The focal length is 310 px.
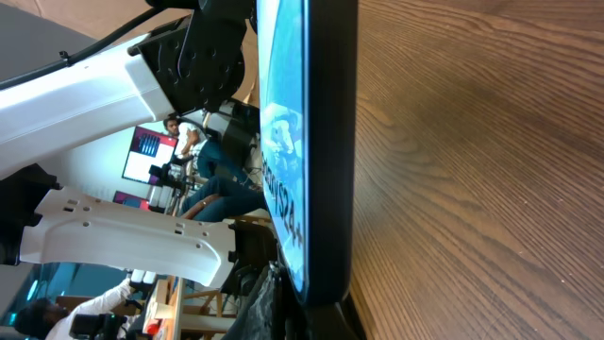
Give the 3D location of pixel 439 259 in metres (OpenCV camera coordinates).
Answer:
(0.142, 0.092, 0.309)

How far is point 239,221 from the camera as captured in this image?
0.399 m

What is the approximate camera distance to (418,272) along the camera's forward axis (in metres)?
0.325

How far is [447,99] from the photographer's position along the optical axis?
0.362 meters

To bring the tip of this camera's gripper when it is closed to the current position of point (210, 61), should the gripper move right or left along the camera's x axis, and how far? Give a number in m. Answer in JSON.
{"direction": "left", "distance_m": 0.063}

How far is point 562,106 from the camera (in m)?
0.252

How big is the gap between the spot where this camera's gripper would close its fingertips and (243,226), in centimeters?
30.8

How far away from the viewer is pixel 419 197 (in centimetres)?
35.5

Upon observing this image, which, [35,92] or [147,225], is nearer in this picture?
[35,92]

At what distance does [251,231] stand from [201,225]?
0.063 m

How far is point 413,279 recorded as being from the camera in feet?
1.075

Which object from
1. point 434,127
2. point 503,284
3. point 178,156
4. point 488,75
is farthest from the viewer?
point 178,156

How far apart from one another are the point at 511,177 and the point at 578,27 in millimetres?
138

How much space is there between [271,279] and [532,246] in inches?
9.95

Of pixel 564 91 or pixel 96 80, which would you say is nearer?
pixel 96 80

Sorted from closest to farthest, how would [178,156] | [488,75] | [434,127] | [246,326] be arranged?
[246,326], [488,75], [434,127], [178,156]

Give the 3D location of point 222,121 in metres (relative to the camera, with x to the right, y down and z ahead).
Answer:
(-0.859, -0.529, 3.426)

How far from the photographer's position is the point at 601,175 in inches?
8.54

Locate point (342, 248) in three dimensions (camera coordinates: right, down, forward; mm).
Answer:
(8, 14, 55)

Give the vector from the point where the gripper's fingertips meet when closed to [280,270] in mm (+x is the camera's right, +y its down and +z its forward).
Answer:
(-5, -6, -10)

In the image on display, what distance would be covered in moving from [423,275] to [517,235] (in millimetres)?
102

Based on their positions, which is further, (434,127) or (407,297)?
(434,127)

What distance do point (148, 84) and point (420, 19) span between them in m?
0.407

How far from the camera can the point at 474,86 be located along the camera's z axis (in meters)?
0.334

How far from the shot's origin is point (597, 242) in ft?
0.683

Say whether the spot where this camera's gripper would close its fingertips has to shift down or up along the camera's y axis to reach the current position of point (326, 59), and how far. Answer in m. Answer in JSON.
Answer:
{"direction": "up", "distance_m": 0.052}

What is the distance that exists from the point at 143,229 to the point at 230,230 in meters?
0.099
